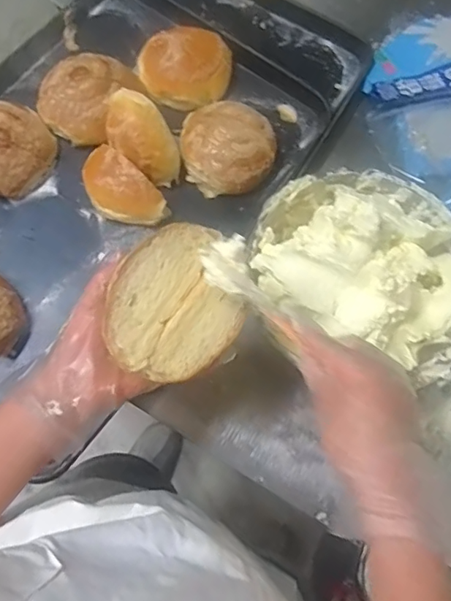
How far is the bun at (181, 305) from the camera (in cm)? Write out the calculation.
Endpoints: (175, 222), (175, 383)
Physical size ≈ 13.7 cm
Apparent size = 383 - 222 = 161 px
Focal length ≈ 510 px
Distance = focal length · physical size / apparent size = 510 · 13.7 / 161 = 43.4 cm
